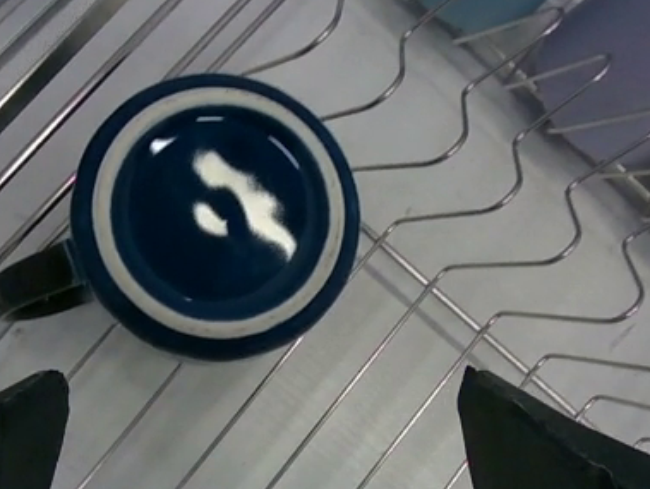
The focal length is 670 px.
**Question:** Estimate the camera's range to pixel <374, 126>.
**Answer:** 325 millimeters

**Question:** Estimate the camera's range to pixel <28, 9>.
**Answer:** 296 millimeters

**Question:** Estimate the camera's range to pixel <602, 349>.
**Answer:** 332 millimeters

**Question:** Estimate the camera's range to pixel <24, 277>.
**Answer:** 196 millimeters

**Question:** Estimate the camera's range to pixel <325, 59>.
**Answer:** 325 millimeters

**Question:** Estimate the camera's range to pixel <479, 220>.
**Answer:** 329 millimeters

